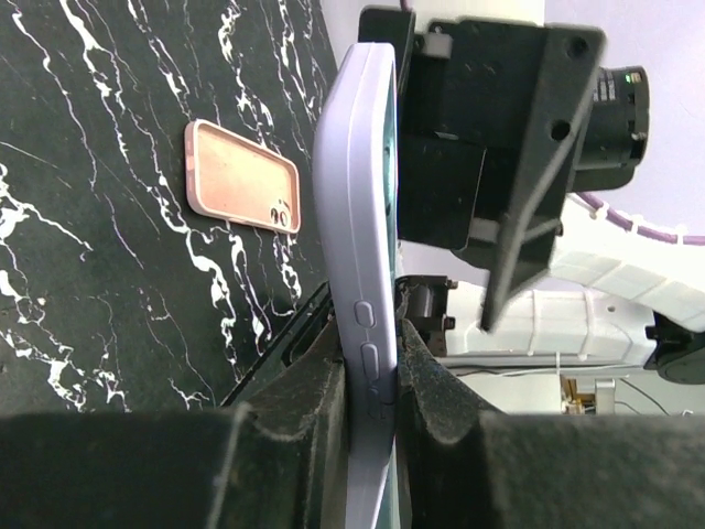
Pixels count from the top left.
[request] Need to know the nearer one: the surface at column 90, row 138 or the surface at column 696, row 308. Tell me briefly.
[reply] The surface at column 90, row 138 is nearer.
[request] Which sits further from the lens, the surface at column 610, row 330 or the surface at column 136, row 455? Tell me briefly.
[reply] The surface at column 610, row 330 is more distant.
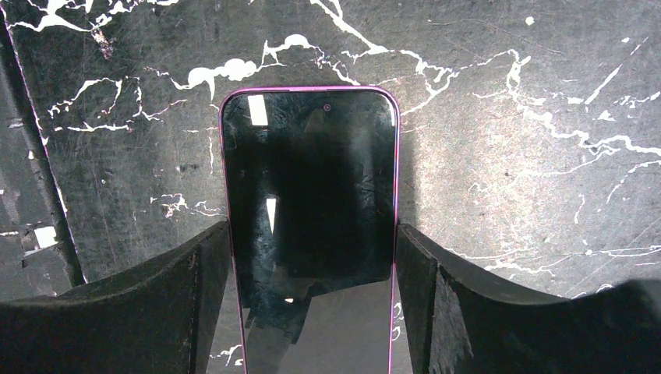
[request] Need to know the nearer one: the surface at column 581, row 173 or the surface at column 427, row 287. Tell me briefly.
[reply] The surface at column 427, row 287 is nearer.
